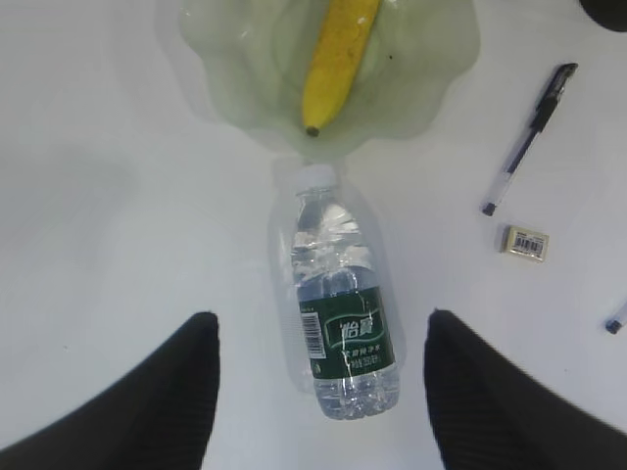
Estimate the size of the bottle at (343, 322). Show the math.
Actual size ≈ 17.4 cm
Edge pixels: (308, 167), (364, 415)
Size in the image = √((364 - 308)² + (415 - 167)²) = 254 px
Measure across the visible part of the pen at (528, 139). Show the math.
Actual size ≈ 14.7 cm
Edge pixels: (487, 215), (569, 64)
Size in the image = √((569 - 487)² + (215 - 64)²) = 172 px
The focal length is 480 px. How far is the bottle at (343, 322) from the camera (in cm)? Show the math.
Distance = focal length · actual size / size in the image = 480 · 17.4 / 254 = 32.9 cm
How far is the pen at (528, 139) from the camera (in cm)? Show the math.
Distance = focal length · actual size / size in the image = 480 · 14.7 / 172 = 41.0 cm
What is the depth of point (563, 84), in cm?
40.5
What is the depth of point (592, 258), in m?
0.398
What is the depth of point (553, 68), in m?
0.414
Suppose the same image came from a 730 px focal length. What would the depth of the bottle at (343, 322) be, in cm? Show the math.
Distance = focal length · actual size / size in the image = 730 · 17.4 / 254 = 50.0 cm
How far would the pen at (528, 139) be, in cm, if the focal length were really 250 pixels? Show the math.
Distance = focal length · actual size / size in the image = 250 · 14.7 / 172 = 21.4 cm
